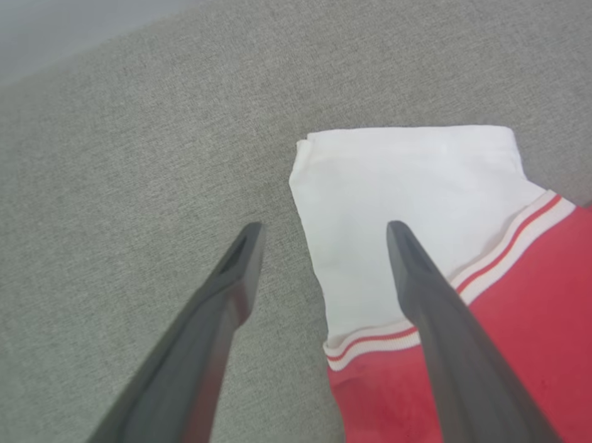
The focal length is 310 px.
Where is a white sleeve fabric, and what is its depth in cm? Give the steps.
Pixel: (435, 179)
Endpoints: (307, 242), (539, 187)
Apparent span = √((539 − 307)² + (242 − 187)²) = 238 px
True span ≈ 14.8 cm
Distance from the camera = focal length × true span ÷ apparent span = 310 × 14.8 ÷ 238 = 19.3 cm
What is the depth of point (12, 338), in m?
0.16
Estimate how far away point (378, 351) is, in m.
0.17
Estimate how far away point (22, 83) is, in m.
0.19
